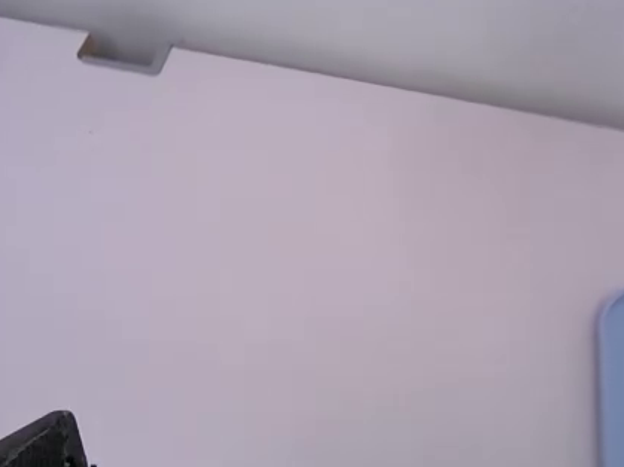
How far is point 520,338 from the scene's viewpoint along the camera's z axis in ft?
1.135

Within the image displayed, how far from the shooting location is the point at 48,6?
19.03 inches

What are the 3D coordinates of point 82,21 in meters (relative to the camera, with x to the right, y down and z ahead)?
(-0.185, -0.172, 0.488)

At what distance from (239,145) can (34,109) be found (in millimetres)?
146

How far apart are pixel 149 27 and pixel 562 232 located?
0.354 m

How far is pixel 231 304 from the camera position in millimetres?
356

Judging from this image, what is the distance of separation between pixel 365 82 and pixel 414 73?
0.043 m

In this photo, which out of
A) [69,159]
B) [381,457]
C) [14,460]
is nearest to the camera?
[14,460]

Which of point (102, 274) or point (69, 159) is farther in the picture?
point (69, 159)

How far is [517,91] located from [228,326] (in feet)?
0.940

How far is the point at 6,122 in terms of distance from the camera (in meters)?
0.421

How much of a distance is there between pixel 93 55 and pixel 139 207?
0.163 metres

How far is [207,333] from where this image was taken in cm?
34.6

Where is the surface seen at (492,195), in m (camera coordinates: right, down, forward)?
(0.126, -0.026, 0.398)

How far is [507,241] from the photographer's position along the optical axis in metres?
0.379

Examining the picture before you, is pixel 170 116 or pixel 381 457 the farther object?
pixel 170 116

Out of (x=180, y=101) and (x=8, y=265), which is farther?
(x=180, y=101)

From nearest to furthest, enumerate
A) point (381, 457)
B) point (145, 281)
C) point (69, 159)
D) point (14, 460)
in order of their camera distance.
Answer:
point (14, 460) < point (381, 457) < point (145, 281) < point (69, 159)

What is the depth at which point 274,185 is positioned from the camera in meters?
0.399

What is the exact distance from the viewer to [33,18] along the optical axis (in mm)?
497

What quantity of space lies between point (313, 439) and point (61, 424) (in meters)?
0.241

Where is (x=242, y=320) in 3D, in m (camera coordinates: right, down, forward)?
(-0.041, 0.051, 0.351)

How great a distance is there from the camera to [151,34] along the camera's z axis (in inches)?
19.04
